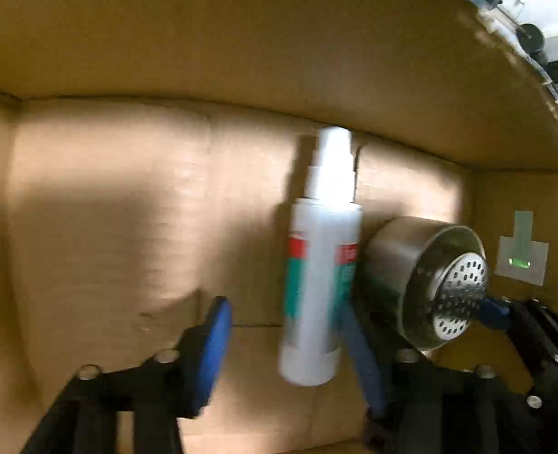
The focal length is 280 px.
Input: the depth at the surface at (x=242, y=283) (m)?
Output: 0.133
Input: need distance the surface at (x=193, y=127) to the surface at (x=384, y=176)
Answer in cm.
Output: 10.2
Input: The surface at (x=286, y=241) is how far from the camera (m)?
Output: 0.135
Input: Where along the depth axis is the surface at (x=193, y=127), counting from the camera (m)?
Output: 0.116
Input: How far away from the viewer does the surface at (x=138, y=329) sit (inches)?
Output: 4.8
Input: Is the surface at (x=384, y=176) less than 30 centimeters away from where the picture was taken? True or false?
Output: true
